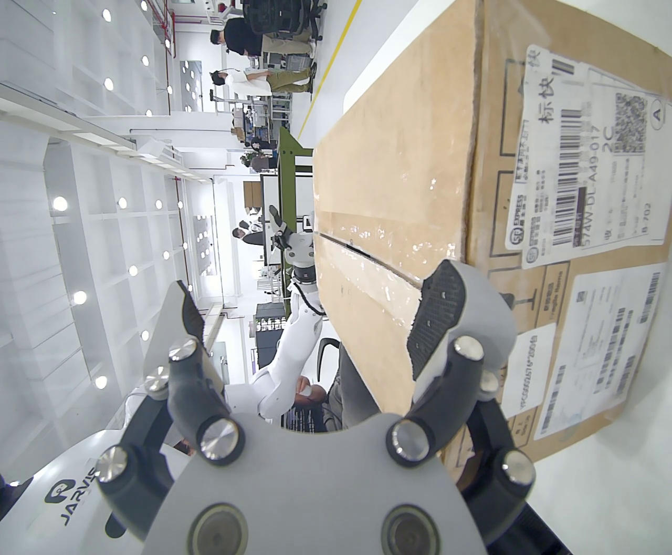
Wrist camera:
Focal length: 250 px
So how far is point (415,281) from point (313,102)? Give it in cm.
430.3 centimeters
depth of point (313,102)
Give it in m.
3.650 meters
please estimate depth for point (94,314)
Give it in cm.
430.2 centimeters
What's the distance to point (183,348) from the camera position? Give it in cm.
7.9 centimeters
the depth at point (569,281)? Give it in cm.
10.6 centimeters
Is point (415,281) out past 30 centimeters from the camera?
No
